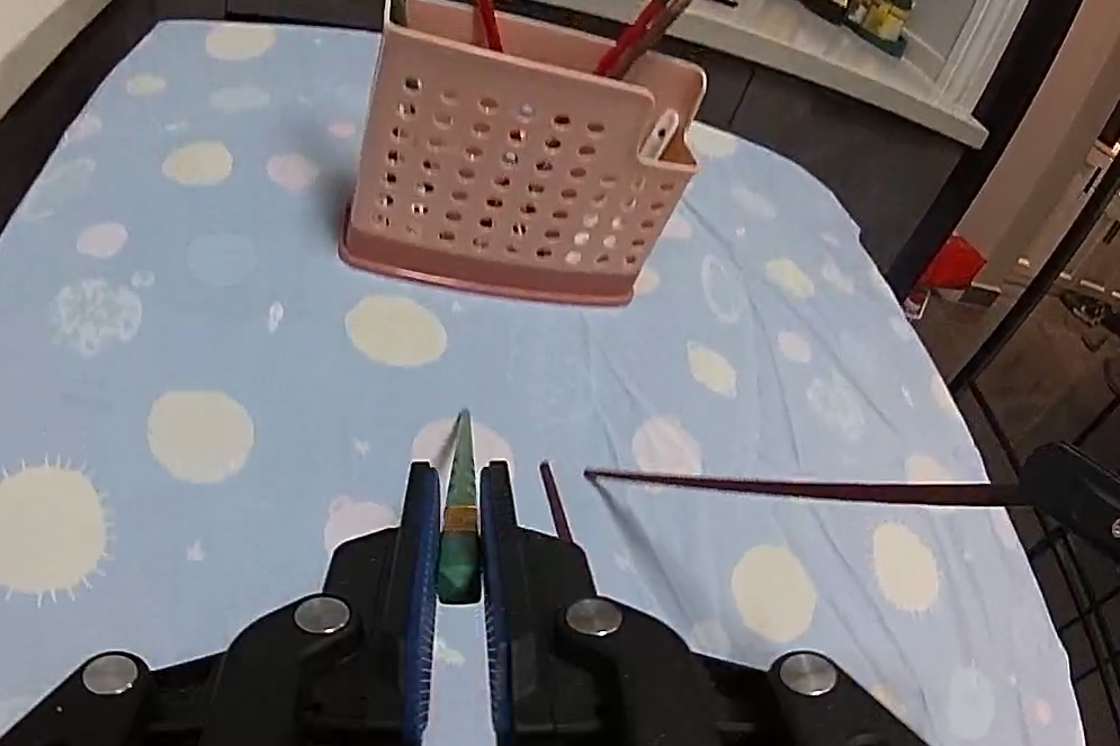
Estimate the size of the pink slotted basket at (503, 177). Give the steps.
Real span ≈ 15.8 cm
Edges: (500, 295), (554, 26)
Span in the image = √((554 - 500)² + (295 - 26)²) = 274 px
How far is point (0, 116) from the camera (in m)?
0.384
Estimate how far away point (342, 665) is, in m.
0.075
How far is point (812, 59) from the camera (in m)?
0.848
